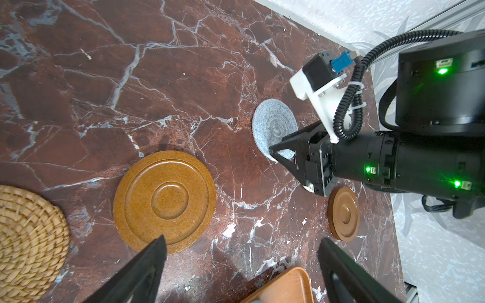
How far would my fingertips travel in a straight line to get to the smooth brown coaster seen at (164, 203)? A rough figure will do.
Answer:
14 cm
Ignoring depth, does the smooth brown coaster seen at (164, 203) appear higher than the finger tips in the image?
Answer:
Yes
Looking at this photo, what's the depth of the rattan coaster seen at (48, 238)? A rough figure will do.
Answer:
15 cm
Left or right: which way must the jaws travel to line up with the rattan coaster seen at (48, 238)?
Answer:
Left
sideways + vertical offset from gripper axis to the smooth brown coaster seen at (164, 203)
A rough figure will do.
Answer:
Left: 9 cm; down: 5 cm
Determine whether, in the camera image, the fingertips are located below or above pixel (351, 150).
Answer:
Below
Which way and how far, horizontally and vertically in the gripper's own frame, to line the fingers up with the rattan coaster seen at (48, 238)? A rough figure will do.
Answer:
Left: 17 cm; down: 4 cm
